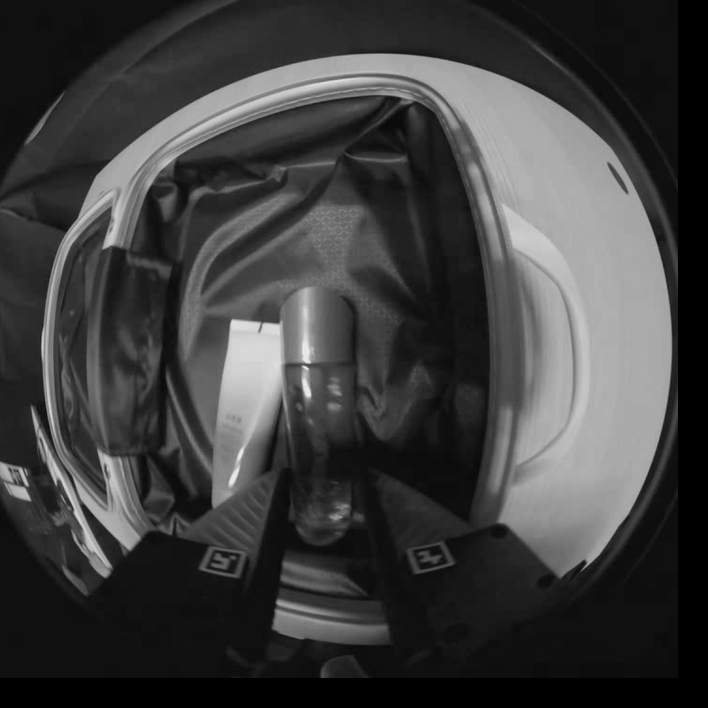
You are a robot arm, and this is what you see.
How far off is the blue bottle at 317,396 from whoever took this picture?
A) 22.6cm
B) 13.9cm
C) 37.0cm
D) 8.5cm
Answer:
B
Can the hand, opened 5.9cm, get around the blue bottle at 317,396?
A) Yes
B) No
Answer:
A
